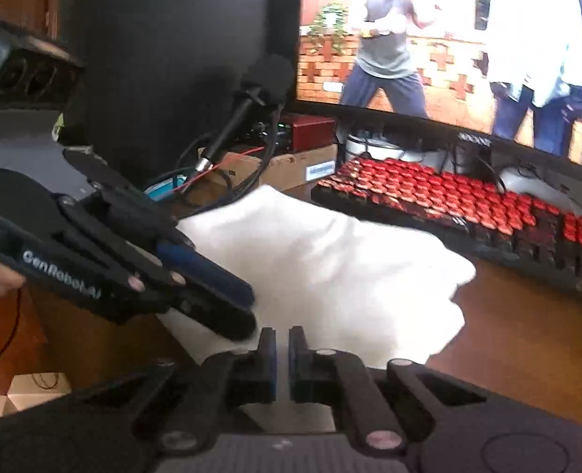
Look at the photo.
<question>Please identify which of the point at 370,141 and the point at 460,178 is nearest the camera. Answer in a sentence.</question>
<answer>Of the point at 460,178 and the point at 370,141, the one nearer the lens is the point at 460,178.</answer>
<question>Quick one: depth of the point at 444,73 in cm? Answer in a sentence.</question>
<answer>In camera coordinates, the point at 444,73 has a depth of 38.1 cm.</answer>
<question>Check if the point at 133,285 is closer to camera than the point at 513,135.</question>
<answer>yes</answer>
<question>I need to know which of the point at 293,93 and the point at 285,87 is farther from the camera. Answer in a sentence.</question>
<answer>Of the pair the point at 293,93 and the point at 285,87, the one farther out is the point at 293,93.</answer>
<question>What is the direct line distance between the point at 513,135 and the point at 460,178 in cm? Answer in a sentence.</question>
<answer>In the real scene, the point at 513,135 and the point at 460,178 are separated by 9.1 cm, point to point.</answer>
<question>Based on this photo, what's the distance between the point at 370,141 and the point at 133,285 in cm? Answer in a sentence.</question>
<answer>A string stretched from the point at 370,141 to the point at 133,285 would measure 45.8 cm.</answer>
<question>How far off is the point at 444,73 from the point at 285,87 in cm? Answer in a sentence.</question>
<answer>The vector from the point at 285,87 to the point at 444,73 has a length of 21.8 cm.</answer>
